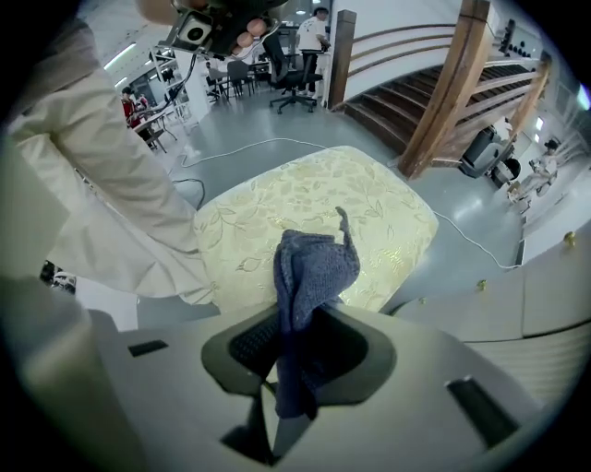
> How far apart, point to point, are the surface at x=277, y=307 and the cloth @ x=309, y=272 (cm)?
approximately 3.4 cm
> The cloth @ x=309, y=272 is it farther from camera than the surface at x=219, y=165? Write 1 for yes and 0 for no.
0
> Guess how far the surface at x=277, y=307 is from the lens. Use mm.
approximately 91 mm
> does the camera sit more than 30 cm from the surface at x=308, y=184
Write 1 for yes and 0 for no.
0
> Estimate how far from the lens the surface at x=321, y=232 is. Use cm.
approximately 15.7 cm
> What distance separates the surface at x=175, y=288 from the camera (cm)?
approximately 37.9 cm
